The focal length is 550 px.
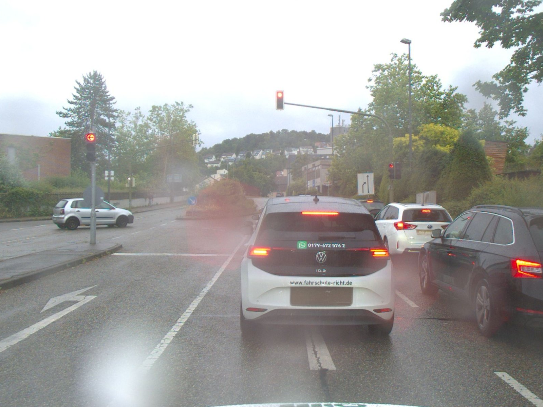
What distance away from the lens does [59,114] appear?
79.7 m

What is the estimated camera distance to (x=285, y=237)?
583cm

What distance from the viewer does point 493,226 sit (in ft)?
22.1

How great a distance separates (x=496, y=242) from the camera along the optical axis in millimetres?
6478

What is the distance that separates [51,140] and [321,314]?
80.2 m

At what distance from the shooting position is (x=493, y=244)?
5.74 meters

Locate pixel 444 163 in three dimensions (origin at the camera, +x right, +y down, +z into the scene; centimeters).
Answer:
(888, -198, 2783)

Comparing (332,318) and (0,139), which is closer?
(332,318)

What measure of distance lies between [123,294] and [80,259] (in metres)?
4.62

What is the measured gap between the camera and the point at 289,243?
19.0ft

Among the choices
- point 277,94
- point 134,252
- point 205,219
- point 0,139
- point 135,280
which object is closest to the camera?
point 135,280

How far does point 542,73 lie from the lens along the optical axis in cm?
1489

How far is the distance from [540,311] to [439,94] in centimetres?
5458

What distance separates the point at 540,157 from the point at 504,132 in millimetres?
58219

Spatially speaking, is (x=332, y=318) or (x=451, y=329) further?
(x=451, y=329)

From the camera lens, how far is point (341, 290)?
227 inches

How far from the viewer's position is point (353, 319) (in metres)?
5.63

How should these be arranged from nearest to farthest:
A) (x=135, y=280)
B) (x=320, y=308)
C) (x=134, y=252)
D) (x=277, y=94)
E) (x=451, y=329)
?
(x=320, y=308)
(x=451, y=329)
(x=135, y=280)
(x=134, y=252)
(x=277, y=94)

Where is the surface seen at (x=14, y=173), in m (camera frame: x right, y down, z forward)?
(-19.35, -2.17, 42.14)

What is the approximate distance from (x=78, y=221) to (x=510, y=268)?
24352mm

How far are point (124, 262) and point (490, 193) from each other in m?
14.3

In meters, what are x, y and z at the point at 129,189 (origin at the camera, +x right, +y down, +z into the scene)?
(-15.65, -1.50, 61.39)
